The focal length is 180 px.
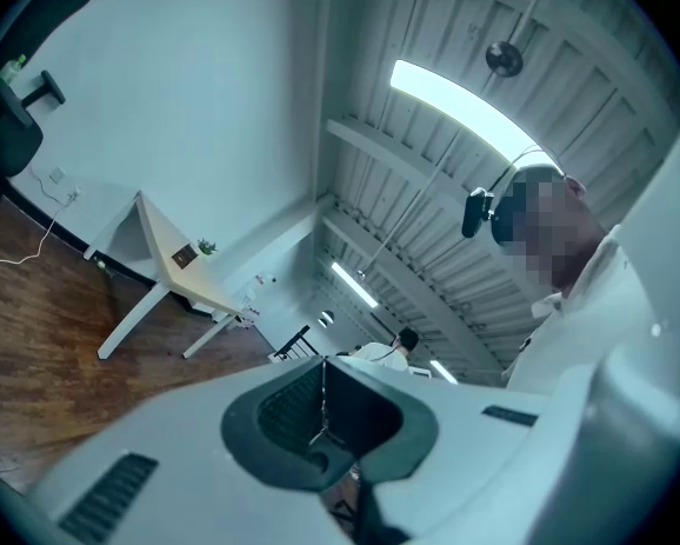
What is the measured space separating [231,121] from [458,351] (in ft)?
15.56

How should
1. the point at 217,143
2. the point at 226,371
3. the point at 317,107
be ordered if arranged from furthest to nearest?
the point at 226,371, the point at 317,107, the point at 217,143

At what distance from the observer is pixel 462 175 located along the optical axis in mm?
1315

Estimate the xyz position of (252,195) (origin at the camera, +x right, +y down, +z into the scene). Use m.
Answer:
(-0.981, -0.869, 1.769)

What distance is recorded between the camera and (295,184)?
217.9 centimetres

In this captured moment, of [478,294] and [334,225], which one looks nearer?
[478,294]

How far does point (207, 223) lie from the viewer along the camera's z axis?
1.53m

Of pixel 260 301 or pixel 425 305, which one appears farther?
pixel 260 301

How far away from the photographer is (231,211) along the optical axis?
5.515 feet

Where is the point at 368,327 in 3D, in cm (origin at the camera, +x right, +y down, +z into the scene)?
(76.4, 145.2, 455.5)

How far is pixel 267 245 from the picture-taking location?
229.2 centimetres

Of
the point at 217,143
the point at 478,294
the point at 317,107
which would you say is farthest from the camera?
the point at 478,294

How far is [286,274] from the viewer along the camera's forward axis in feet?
13.04

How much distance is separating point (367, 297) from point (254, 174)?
8.432 feet

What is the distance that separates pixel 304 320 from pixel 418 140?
4440mm

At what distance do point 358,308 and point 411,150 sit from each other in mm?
3802

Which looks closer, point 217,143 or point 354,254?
point 217,143

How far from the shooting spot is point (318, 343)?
14.632ft

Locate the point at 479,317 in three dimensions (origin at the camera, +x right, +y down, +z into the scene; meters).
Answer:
(2.032, 0.651, 2.221)

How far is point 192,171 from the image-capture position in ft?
3.41

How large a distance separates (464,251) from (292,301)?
4.11 meters

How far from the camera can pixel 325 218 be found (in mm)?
2848

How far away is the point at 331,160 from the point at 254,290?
242.4 cm
